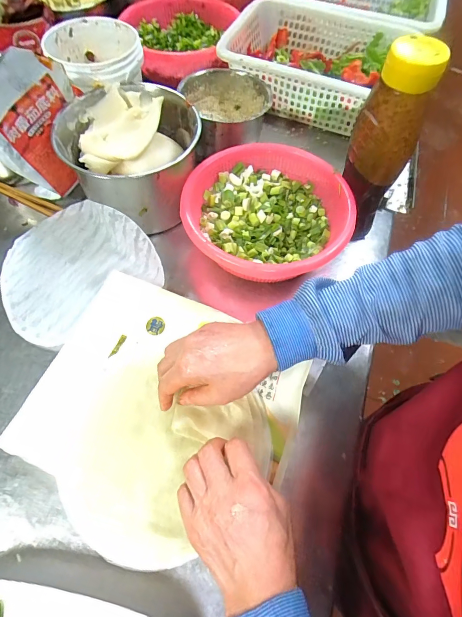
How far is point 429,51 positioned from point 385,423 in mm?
340

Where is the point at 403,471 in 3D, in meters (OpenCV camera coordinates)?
(0.135, 0.127, 0.272)

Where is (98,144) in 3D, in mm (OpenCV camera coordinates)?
(-165, -205, 435)

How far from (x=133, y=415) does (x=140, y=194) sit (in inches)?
10.09

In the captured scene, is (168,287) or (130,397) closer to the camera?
(130,397)

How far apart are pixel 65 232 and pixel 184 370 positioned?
308 mm

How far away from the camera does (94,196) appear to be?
43.5cm

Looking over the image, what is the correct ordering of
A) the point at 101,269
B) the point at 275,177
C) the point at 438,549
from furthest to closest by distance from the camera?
the point at 275,177, the point at 101,269, the point at 438,549

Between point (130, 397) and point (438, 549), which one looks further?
point (130, 397)

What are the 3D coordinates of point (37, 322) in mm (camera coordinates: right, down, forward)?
(-232, 17, 419)

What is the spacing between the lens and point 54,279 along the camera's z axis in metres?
0.449

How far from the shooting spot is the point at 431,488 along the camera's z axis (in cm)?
25.2

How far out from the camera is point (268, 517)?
25.9 centimetres

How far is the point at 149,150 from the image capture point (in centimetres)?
44.7

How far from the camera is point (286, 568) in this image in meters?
0.254

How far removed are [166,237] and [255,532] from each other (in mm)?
375

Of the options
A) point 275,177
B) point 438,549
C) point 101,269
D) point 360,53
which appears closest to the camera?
point 438,549

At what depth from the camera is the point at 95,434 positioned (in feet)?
1.155

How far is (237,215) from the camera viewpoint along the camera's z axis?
1.536ft

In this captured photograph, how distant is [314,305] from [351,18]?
0.591 metres

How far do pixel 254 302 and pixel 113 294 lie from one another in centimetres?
17.7

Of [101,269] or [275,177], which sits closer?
[101,269]

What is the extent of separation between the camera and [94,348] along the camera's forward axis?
15.92 inches
